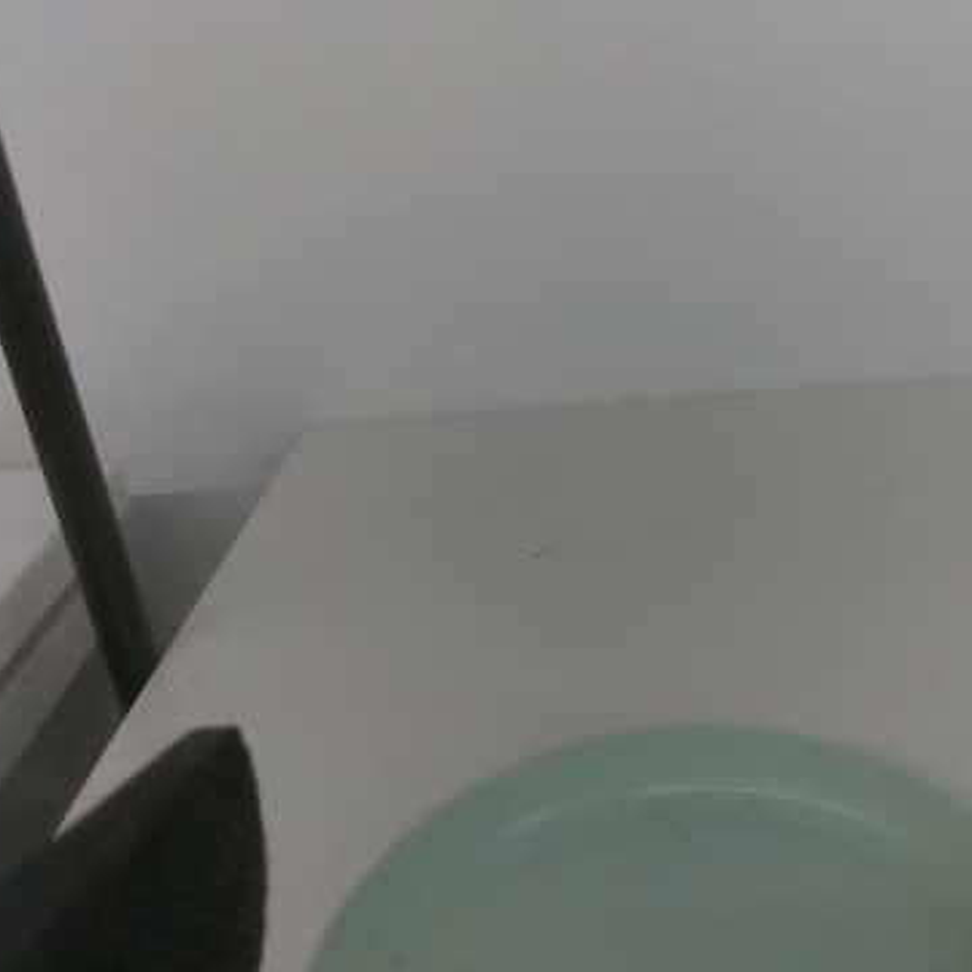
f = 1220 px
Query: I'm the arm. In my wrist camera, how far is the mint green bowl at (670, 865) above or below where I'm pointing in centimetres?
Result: 15.2 centimetres down in the tool frame.
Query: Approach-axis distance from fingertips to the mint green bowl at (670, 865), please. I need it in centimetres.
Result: The mint green bowl at (670, 865) is 17.7 centimetres ahead.
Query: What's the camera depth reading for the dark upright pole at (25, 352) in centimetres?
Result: About 40.5 centimetres.
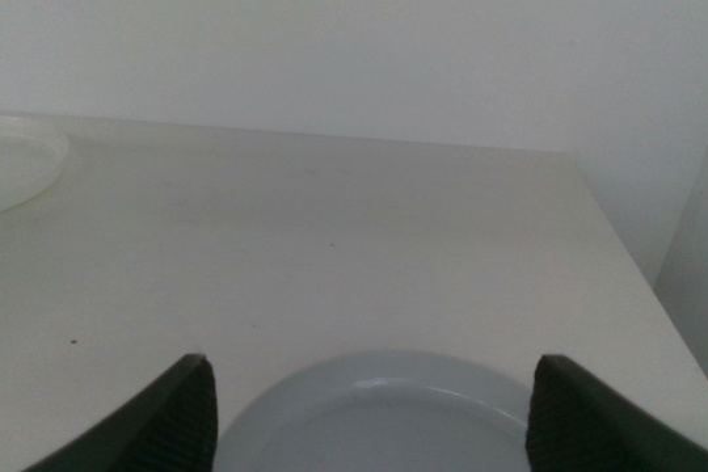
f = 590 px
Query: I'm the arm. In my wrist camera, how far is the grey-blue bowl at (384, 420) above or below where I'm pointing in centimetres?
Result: 11.7 centimetres down in the tool frame.
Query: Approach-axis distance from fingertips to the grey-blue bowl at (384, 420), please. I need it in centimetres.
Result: The grey-blue bowl at (384, 420) is 14.9 centimetres ahead.
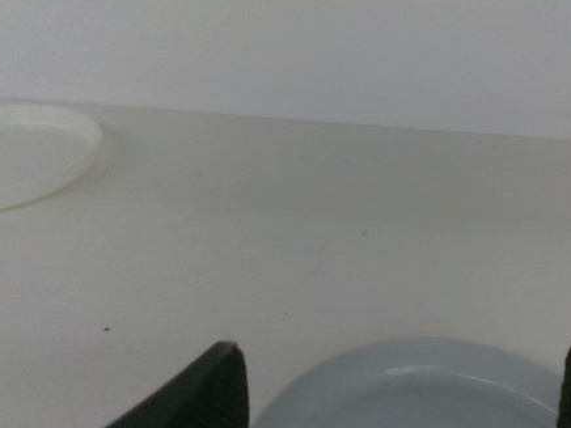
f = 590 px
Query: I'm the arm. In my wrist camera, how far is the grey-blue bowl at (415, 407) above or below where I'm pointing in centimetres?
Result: 11.8 centimetres down in the tool frame.
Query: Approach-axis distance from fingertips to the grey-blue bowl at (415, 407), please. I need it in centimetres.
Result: The grey-blue bowl at (415, 407) is 15.0 centimetres ahead.
